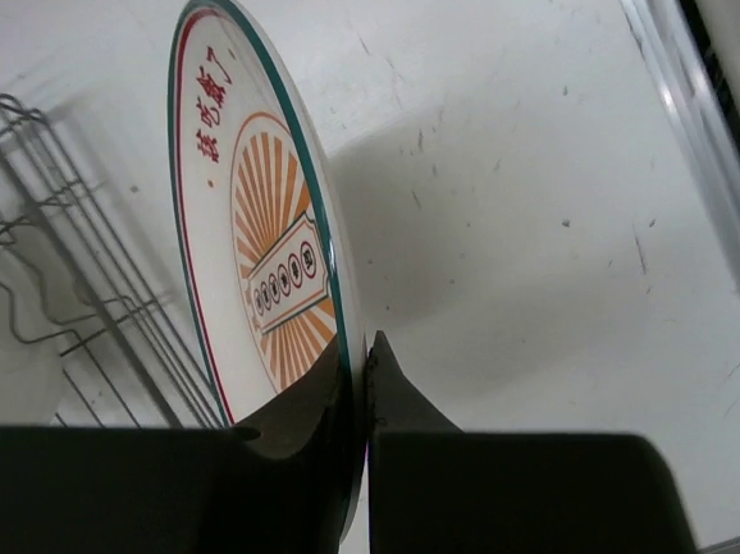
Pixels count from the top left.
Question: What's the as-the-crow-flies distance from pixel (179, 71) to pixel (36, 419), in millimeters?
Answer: ~355mm

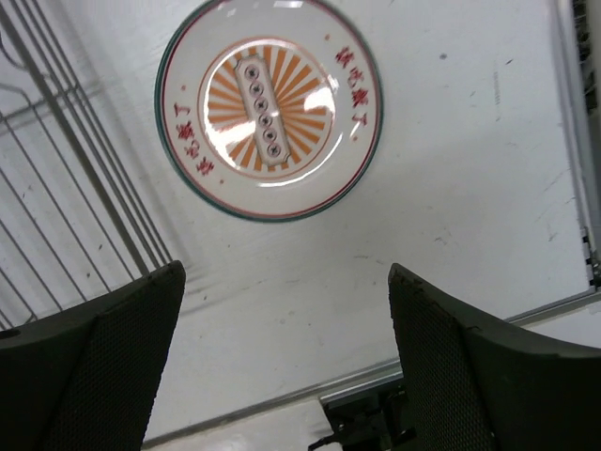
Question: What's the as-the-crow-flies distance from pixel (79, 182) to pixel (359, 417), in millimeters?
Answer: ~427mm

